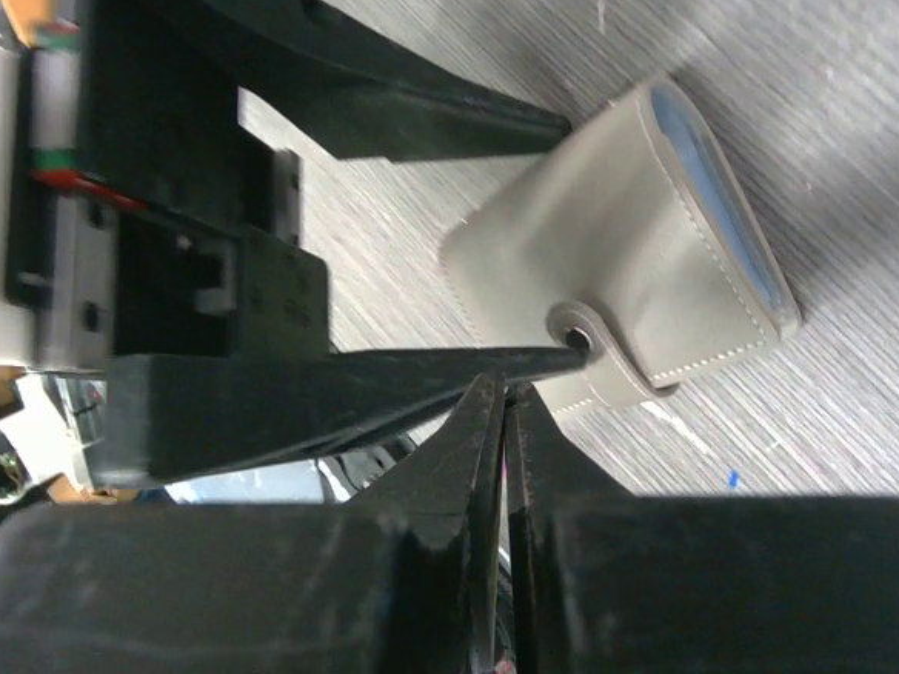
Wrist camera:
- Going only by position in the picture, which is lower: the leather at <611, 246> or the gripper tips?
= the gripper tips
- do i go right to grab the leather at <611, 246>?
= yes
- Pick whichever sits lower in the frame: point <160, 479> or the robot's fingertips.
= point <160, 479>
